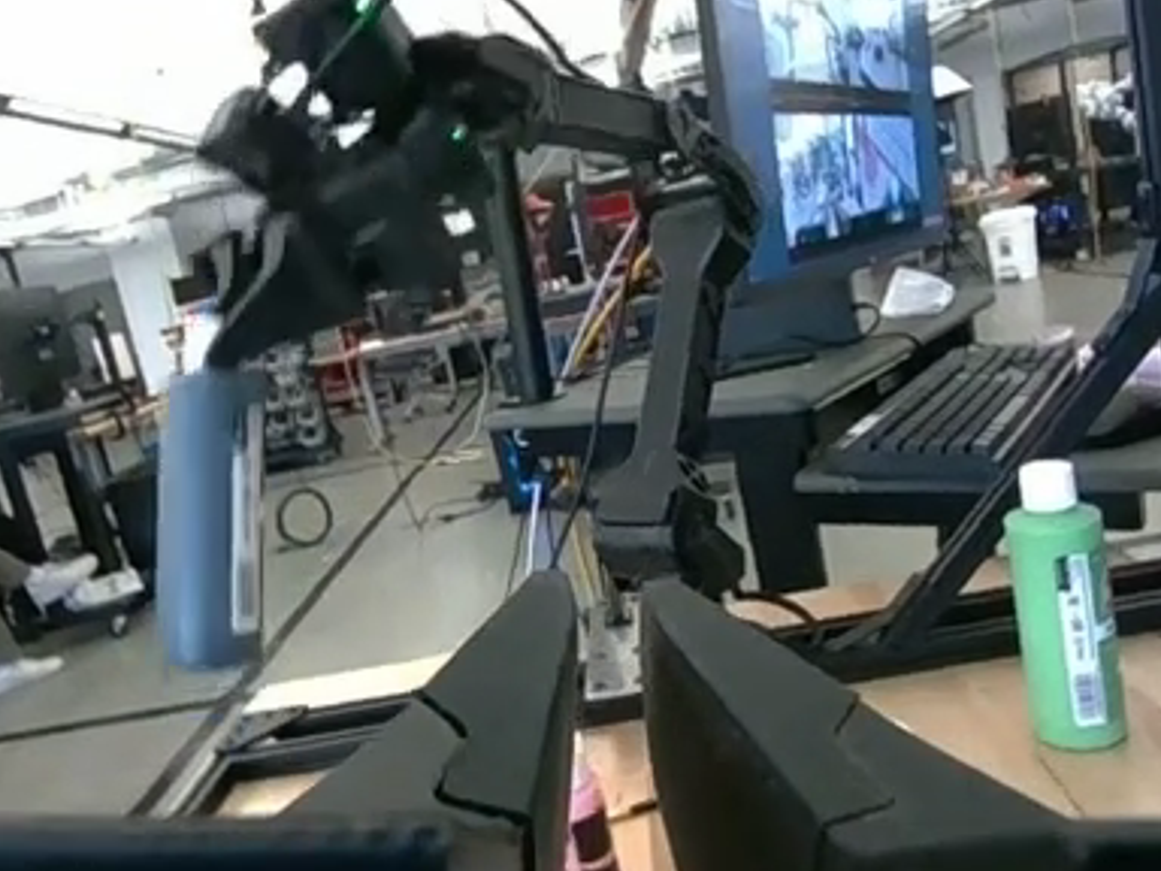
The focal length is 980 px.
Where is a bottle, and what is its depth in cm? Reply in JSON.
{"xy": [210, 521], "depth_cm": 43.7}
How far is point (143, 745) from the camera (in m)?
2.922
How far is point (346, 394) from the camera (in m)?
5.977
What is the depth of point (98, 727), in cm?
312.5
